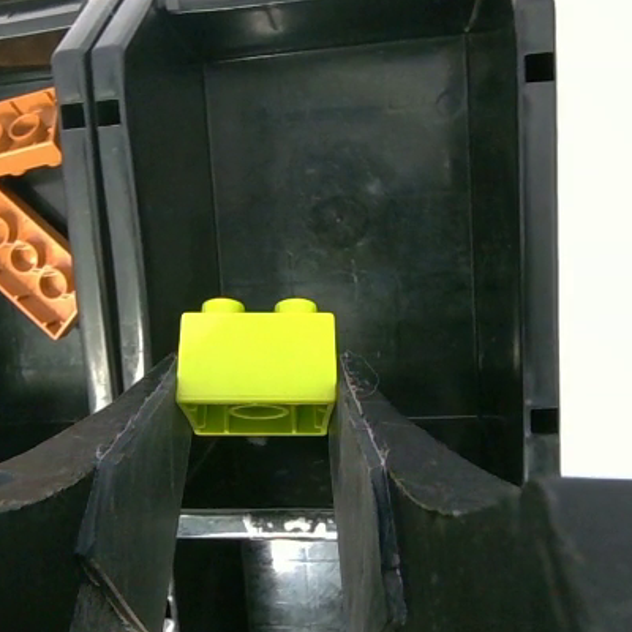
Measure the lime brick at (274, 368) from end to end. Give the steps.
Actual size ≈ 3.4 cm
Edges: (177, 368), (337, 368)
Size in the image = 337 − 177 = 160 px
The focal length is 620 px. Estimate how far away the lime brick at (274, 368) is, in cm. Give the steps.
Depth = focal length × actual size ÷ size in the image = 620 × 3.4 ÷ 160 = 13.2 cm
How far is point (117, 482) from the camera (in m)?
0.09
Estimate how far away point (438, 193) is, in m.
0.23
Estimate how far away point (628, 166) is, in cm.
22.3
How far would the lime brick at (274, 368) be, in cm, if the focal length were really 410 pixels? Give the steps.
Depth = focal length × actual size ÷ size in the image = 410 × 3.4 ÷ 160 = 8.7 cm
